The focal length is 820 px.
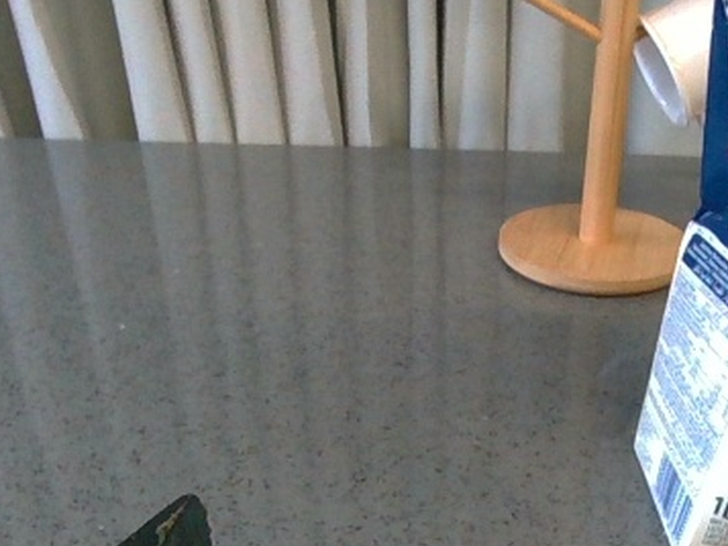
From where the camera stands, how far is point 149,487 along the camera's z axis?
34.0 cm

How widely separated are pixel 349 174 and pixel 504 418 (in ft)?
1.19

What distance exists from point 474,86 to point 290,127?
0.564 ft

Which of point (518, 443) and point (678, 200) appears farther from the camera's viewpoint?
point (678, 200)

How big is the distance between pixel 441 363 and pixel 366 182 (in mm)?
289

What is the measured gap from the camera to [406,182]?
2.220 feet

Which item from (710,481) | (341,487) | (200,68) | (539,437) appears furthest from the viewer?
(200,68)

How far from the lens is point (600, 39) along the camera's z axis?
46.7 centimetres

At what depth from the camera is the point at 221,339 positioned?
44.9 cm

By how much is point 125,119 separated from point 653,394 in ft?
2.05

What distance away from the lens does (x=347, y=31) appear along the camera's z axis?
71.5cm

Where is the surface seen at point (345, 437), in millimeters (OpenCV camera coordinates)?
(-8, 74, 365)

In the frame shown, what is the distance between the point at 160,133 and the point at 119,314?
1.132ft

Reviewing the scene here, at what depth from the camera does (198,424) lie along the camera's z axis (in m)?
0.38

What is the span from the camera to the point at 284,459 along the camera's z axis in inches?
13.86

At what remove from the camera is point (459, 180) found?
0.68 meters

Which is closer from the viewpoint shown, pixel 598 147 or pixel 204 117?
pixel 598 147

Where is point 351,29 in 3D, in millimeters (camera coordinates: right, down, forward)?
(-9, -205, 712)

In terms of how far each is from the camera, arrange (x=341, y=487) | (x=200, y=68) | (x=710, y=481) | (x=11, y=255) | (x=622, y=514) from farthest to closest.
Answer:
(x=200, y=68), (x=11, y=255), (x=341, y=487), (x=622, y=514), (x=710, y=481)

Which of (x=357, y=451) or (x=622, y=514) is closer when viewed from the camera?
(x=622, y=514)

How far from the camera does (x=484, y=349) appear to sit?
43.0 cm

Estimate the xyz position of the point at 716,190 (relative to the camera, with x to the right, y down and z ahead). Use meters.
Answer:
(0.128, -0.030, 0.285)

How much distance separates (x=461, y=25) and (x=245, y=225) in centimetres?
26.1
